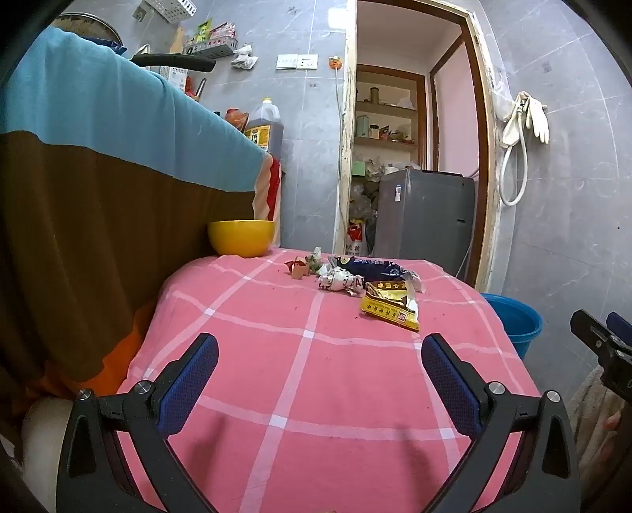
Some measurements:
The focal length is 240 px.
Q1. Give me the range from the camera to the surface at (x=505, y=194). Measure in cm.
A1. Around 83.7cm

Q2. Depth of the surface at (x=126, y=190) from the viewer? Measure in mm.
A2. Around 170mm

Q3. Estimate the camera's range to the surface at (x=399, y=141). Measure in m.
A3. Around 1.979m

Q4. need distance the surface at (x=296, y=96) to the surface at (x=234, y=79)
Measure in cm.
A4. Around 30.7cm

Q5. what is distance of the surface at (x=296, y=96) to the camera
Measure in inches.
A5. Around 31.5in

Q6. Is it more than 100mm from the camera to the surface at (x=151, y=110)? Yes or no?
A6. Yes

